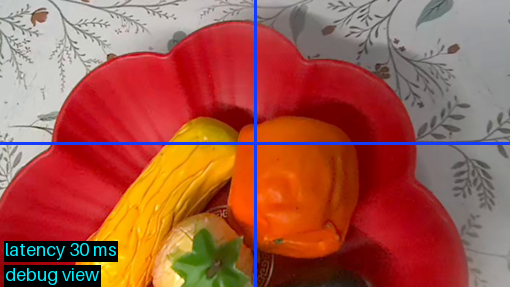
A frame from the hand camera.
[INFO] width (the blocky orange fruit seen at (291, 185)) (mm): 66
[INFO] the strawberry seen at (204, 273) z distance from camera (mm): 233
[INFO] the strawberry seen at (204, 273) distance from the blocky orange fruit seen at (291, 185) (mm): 57
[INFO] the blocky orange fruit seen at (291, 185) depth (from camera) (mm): 243
